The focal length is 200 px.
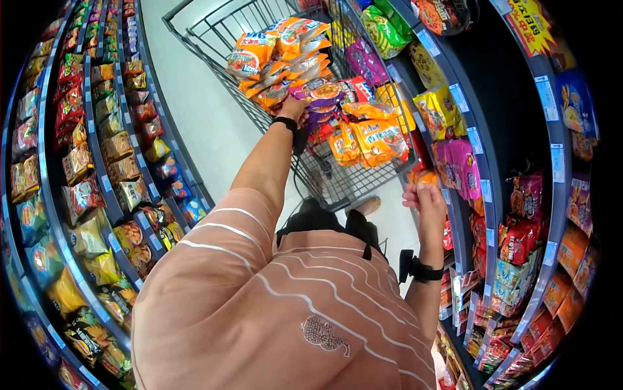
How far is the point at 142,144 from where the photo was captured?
99.4cm

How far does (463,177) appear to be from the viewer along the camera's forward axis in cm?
48.3

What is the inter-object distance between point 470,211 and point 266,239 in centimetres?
101.6

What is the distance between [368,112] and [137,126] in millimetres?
1373

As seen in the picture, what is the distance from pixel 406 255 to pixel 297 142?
357 millimetres

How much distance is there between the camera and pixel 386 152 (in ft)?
1.764

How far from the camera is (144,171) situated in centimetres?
86.4

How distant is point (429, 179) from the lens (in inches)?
29.94

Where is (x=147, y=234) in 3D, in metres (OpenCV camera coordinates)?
(-0.738, 0.200, 0.741)

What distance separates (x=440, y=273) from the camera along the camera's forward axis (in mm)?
297

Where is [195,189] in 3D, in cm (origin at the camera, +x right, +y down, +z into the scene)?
(-70.8, -1.9, 122.8)

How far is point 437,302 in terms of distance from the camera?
278 mm

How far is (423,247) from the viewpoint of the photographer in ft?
1.086

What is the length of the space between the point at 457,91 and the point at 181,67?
1.556 m

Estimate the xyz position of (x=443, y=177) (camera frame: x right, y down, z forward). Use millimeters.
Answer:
(571, -61, 643)

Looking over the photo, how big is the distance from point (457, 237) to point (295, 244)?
88.7cm

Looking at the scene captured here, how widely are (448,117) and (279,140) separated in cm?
57.9

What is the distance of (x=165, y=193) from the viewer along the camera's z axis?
1.087 meters
